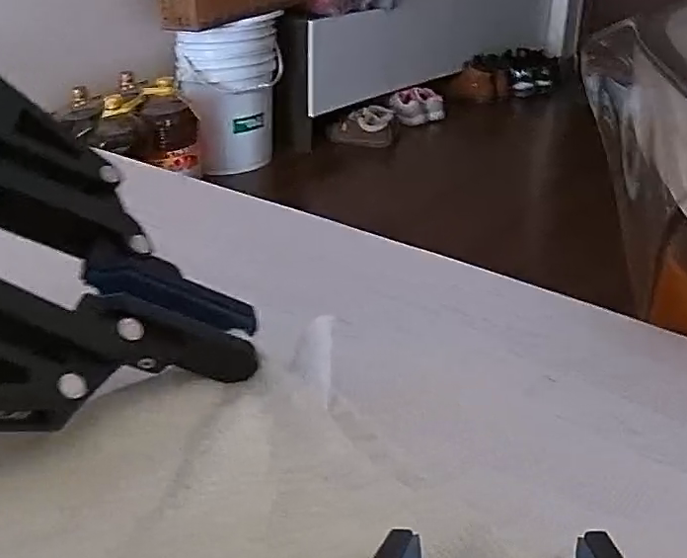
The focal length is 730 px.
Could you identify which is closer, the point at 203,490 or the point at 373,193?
the point at 203,490

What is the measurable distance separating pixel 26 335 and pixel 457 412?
0.457 feet

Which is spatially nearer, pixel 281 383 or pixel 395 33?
pixel 281 383

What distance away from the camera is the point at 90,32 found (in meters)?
1.93

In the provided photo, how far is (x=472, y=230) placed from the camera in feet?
6.15

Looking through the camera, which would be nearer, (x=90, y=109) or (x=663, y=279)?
(x=663, y=279)

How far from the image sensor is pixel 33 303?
18.6cm

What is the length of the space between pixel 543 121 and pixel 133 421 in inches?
104.81

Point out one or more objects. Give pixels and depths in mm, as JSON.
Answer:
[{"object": "towel", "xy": [117, 511], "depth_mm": 182}, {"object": "bucket", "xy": [231, 106], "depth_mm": 2118}]

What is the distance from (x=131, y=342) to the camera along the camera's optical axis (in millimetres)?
207

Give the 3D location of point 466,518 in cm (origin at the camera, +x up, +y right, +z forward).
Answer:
(-6.0, 3.0, 17.7)

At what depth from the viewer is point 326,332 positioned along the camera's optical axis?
26.5 cm

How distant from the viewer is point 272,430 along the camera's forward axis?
8.63 inches

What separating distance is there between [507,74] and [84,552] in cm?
296.3

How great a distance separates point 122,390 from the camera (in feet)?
0.78

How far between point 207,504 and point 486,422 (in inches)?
3.89

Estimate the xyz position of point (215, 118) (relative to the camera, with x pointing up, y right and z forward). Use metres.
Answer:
(0.477, -0.387, 2.125)

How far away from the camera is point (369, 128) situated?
236.9 cm
